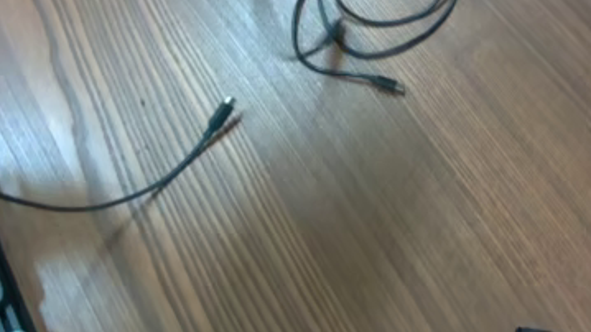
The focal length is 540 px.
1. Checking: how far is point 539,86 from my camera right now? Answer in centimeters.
~42.1 cm.
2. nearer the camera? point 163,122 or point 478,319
Point 478,319.
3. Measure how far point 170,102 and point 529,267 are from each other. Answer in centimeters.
~31.0 cm.
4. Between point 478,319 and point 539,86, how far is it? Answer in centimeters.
~18.4 cm.
